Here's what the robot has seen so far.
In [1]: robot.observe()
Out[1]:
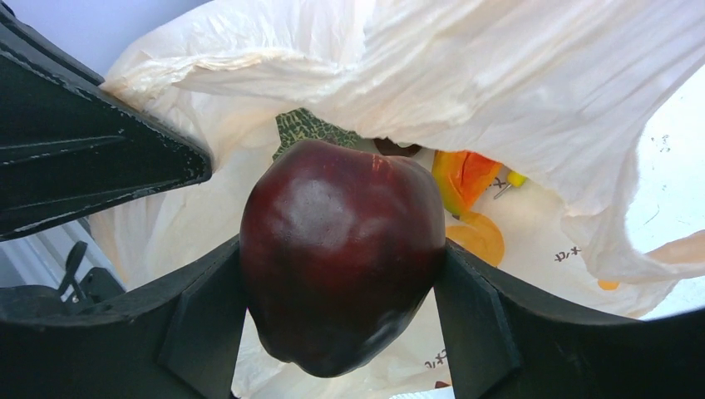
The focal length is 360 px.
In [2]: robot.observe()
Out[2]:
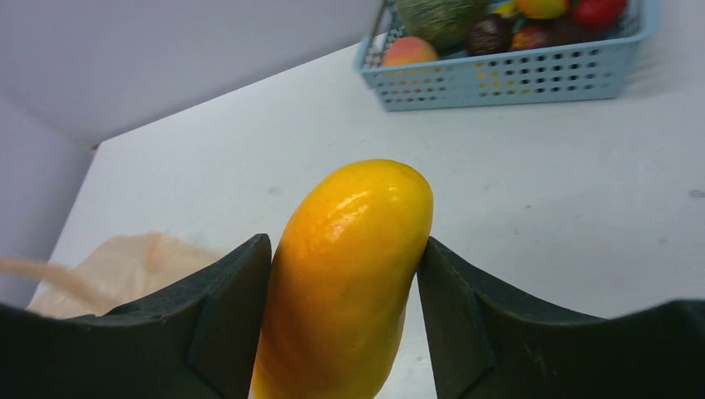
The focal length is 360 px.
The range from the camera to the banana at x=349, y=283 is 4.5 in.
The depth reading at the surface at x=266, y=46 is 24.2 in.
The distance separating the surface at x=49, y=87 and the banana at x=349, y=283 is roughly 33.1 in.
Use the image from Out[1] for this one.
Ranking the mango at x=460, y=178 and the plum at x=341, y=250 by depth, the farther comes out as the mango.
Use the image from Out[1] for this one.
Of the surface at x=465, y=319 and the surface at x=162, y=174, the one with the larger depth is the surface at x=162, y=174.
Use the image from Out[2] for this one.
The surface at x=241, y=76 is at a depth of 26.1 in.
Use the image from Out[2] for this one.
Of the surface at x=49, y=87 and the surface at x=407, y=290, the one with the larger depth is the surface at x=49, y=87.
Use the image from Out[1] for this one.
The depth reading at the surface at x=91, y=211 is 5.2 in.
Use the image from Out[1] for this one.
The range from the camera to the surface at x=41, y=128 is 4.5 in.
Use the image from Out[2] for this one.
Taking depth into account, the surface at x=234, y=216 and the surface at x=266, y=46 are 11.9 in apart.
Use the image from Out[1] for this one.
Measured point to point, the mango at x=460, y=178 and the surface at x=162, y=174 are 8.3 in apart.
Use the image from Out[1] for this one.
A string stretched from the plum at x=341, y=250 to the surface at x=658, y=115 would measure 13.0 in.
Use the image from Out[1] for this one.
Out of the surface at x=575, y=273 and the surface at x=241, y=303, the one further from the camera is the surface at x=575, y=273.
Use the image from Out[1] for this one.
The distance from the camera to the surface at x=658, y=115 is 11.5 in.
